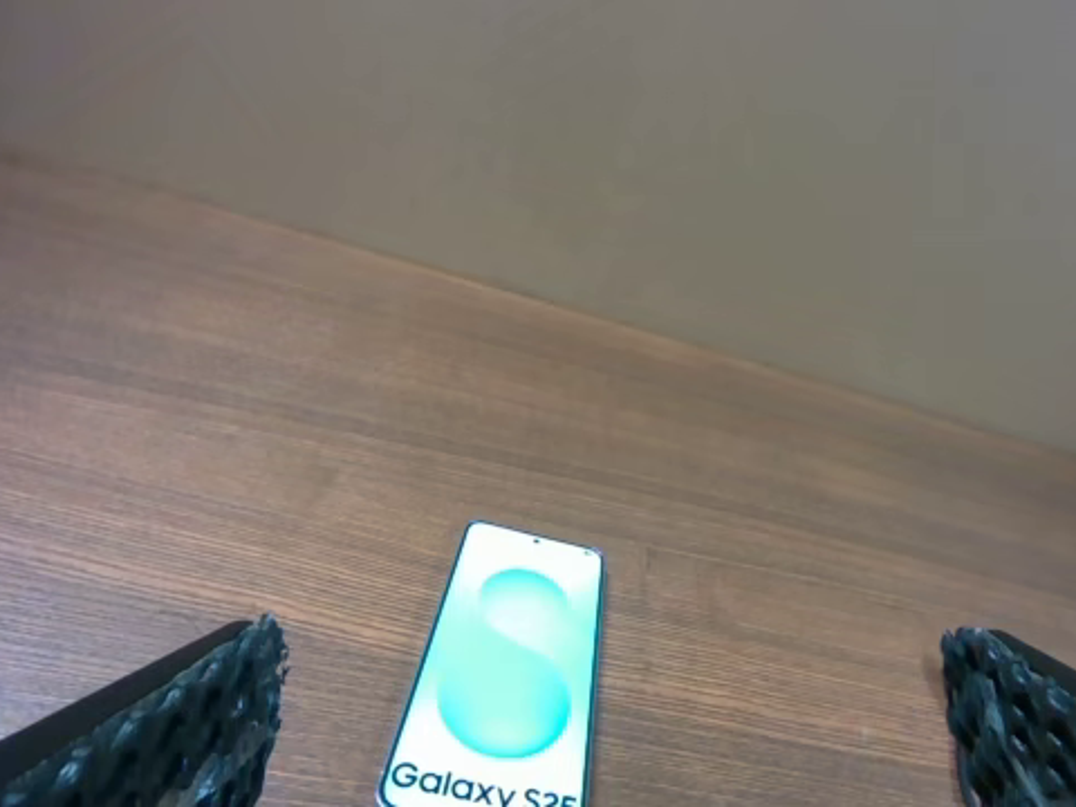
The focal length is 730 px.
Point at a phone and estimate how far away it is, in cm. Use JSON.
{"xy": [494, 736], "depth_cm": 26.1}
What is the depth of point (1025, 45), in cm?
52.7
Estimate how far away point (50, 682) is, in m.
0.237
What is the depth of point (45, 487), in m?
0.302
